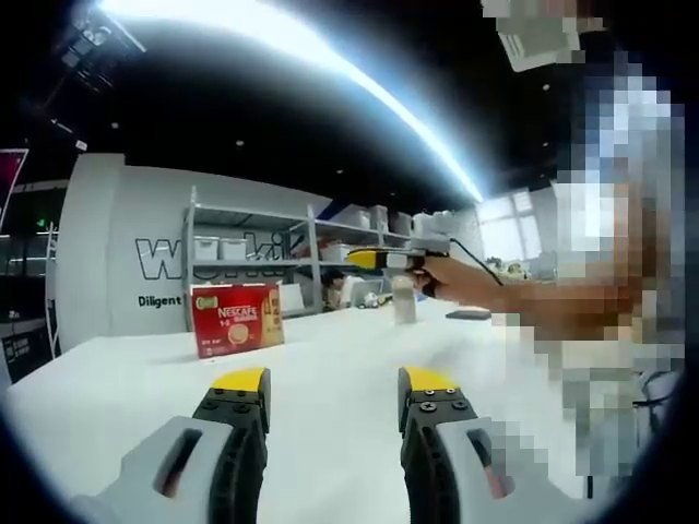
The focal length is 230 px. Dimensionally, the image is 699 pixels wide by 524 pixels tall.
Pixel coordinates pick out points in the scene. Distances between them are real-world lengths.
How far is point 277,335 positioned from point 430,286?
413 mm

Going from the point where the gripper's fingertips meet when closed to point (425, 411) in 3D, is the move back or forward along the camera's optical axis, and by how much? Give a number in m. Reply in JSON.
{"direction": "back", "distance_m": 0.060}

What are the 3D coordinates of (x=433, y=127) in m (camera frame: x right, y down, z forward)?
(1.110, -1.645, 2.290)

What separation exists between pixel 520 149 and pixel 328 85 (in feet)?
10.34

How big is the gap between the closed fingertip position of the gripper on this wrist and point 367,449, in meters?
0.11

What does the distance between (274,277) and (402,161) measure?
8.125 ft

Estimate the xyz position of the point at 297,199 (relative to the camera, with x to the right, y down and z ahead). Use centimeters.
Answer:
(-68.8, -99.5, 348.2)

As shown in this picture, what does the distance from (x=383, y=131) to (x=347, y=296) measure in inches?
77.91

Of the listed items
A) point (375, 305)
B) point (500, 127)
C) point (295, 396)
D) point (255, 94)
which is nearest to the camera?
point (295, 396)

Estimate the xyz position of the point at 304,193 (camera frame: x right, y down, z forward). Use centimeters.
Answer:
(-60.6, -111.8, 359.9)

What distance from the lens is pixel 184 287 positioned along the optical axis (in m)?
2.10

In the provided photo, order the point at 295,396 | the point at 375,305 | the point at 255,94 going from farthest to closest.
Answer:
the point at 255,94
the point at 375,305
the point at 295,396

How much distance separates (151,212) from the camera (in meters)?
1.88

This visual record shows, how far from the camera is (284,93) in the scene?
1.65 metres

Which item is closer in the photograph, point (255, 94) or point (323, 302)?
point (255, 94)

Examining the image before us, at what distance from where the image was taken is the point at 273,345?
56.9cm

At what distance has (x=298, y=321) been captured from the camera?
1.11 m

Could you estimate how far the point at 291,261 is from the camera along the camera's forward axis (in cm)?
249.5

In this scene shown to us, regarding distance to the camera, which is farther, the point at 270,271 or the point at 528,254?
the point at 528,254

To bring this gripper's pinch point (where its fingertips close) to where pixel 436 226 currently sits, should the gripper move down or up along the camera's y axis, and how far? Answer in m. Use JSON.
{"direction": "up", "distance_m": 0.113}

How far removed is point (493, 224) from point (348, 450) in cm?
565.4

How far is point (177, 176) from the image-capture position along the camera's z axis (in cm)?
213.7

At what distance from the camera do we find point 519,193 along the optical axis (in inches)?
154.81

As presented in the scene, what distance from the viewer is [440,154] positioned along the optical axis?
2.74 meters

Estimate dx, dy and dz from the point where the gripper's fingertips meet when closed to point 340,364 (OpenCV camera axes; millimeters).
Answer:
(0, 136, 273)

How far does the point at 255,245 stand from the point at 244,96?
182.9 centimetres

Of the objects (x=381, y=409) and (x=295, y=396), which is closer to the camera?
(x=381, y=409)
